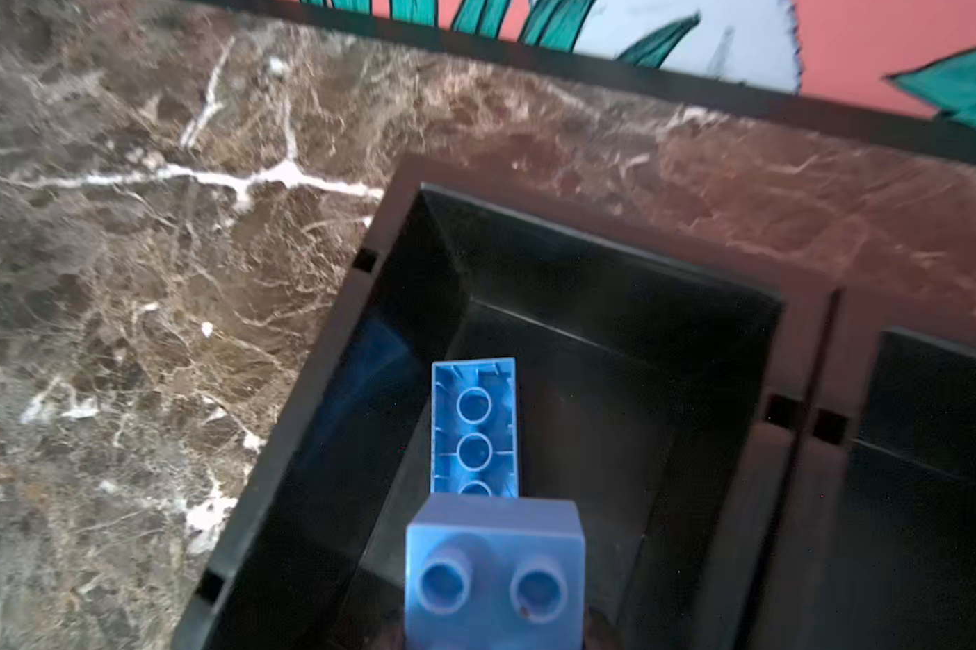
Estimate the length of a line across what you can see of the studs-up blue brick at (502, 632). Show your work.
Physical size ≈ 3.1 cm
Edges: (405, 631), (581, 633)
Apparent size = √((581 − 405)² + (633 − 631)²) = 176 px
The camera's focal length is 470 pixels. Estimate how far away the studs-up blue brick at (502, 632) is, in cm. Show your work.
Distance = focal length × physical size ÷ apparent size = 470 × 3.1 ÷ 176 = 8.3 cm
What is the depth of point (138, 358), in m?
0.232
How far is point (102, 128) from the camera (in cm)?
27.4
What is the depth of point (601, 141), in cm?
21.9
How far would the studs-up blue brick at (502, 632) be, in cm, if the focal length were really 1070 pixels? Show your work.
Distance = focal length × physical size ÷ apparent size = 1070 × 3.1 ÷ 176 = 18.8 cm
